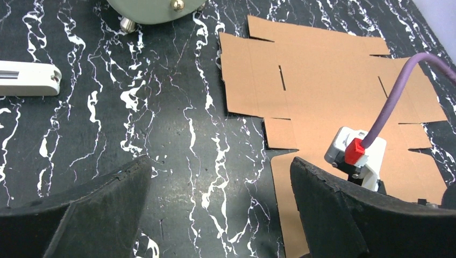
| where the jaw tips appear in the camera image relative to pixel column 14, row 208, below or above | above |
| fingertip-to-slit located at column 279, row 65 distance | 15 inches |
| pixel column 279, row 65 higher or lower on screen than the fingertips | higher |
